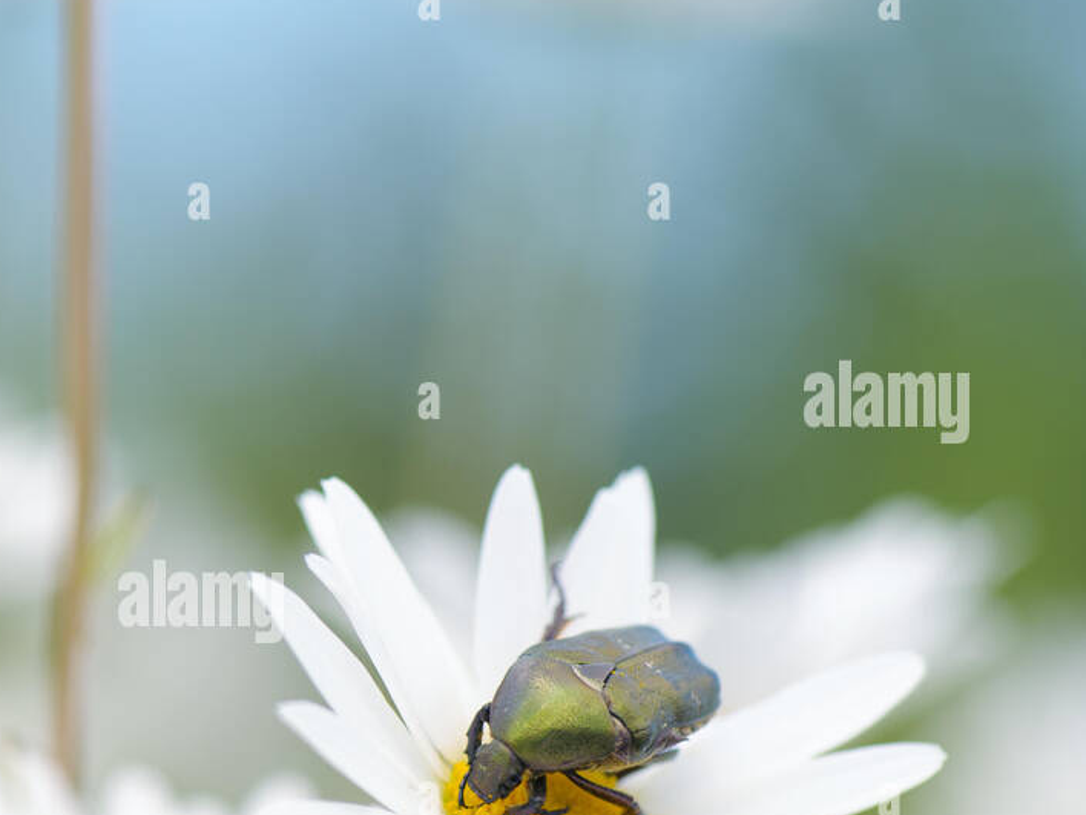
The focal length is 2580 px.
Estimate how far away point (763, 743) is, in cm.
16.7
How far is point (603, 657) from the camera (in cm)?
16.0
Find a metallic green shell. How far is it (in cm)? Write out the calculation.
Location: (602, 700)
Edge pixels: (491, 719), (718, 682)
Size in the image = √((718 - 491)² + (719 - 682)²) = 230 px
True size ≈ 1.4 cm
Distance = focal length × true size / size in the image = 2580 × 1.4 / 230 = 15.7 cm
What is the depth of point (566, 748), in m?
0.16
